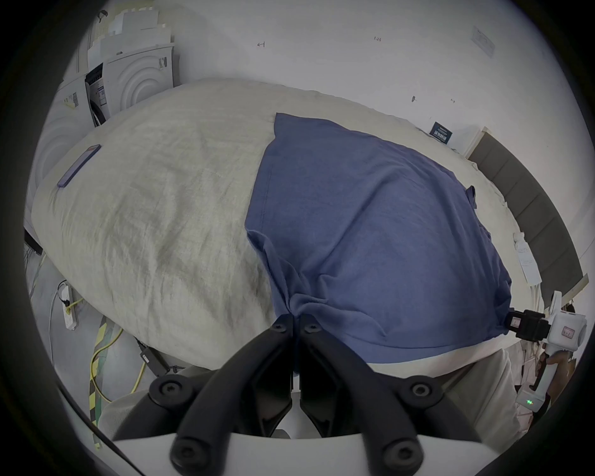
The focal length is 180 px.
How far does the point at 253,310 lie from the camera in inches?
5.80

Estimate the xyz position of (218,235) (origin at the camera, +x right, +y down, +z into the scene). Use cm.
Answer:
(-8.5, -0.3, 18.0)

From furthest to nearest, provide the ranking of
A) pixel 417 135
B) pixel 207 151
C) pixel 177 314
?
pixel 417 135 → pixel 207 151 → pixel 177 314

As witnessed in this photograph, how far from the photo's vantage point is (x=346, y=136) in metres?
0.376

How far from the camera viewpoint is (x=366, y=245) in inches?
8.19

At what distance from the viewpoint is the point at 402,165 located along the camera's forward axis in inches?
14.10

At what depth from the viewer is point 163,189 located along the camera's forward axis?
7.90 inches

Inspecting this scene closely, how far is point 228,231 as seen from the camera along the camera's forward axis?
0.185 metres

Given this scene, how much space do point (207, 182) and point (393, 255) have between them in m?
0.268

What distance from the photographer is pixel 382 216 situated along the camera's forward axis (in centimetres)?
24.3

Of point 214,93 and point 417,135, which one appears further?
point 417,135

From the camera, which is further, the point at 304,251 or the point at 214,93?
the point at 214,93

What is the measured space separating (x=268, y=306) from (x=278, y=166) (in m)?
0.204

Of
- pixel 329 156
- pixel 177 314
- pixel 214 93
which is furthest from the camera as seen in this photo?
pixel 214 93

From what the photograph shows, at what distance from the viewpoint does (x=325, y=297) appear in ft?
0.538

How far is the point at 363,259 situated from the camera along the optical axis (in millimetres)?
196

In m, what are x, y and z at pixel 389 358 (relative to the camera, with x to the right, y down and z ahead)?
(0.095, 0.125, 0.143)

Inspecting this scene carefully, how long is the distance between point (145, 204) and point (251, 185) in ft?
0.508

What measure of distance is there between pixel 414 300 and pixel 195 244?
25.8 centimetres

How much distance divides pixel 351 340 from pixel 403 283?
0.320 feet

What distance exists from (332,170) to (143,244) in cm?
28.9

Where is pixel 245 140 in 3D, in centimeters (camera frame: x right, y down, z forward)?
(-9.8, -18.3, 29.6)

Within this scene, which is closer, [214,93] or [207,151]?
[207,151]
